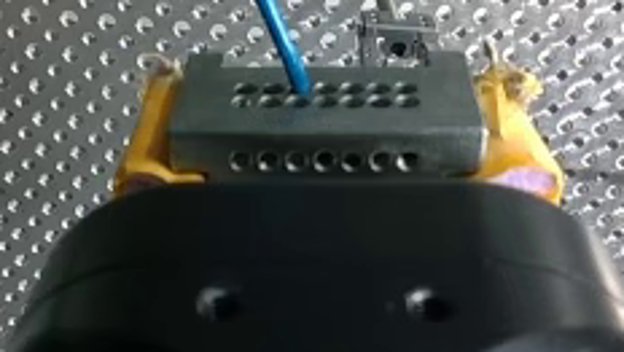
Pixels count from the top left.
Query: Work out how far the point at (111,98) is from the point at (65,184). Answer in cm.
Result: 6.6 cm
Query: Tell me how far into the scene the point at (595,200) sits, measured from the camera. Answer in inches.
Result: 19.6 in
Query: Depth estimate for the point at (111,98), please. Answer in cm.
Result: 45.9 cm
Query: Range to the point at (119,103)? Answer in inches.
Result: 18.1 in
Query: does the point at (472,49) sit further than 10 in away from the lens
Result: yes
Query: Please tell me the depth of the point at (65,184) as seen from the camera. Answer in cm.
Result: 48.5 cm
